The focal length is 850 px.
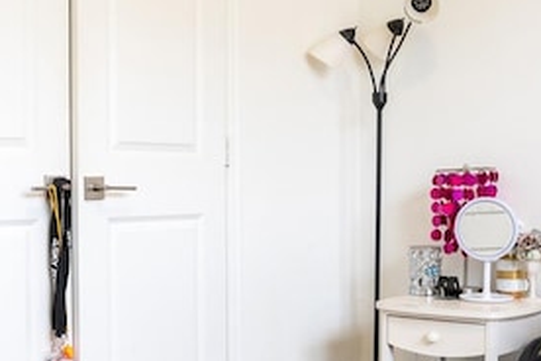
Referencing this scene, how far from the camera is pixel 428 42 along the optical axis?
322 cm

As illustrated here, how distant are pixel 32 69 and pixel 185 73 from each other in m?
0.57

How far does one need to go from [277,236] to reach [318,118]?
0.50 metres

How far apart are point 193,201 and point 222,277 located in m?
0.30

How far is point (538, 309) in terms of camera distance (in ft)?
8.93

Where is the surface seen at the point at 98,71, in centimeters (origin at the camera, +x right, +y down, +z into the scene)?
(-52, -33, 258)

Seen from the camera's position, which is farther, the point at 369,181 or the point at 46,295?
the point at 369,181

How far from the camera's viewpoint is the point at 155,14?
275 cm

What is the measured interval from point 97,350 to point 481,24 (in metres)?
1.76

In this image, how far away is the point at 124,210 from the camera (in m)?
2.63

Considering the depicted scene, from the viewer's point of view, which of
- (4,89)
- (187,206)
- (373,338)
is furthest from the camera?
(373,338)

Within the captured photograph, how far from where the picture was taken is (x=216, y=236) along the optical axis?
291 centimetres

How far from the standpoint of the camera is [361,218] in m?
3.41

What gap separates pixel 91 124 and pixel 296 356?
121 centimetres

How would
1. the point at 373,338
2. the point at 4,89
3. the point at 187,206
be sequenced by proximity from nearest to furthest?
the point at 4,89 → the point at 187,206 → the point at 373,338

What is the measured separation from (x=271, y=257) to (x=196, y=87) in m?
0.69

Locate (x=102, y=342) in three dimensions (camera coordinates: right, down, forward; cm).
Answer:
(-51, 49, 256)

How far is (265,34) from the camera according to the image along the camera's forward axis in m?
3.10

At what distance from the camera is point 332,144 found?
3332 millimetres

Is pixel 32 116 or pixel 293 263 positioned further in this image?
pixel 293 263

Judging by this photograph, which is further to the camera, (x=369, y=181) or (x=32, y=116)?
(x=369, y=181)

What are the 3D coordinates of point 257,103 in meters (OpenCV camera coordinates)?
(-0.05, -0.28, 3.06)

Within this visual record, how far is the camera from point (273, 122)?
3117 mm
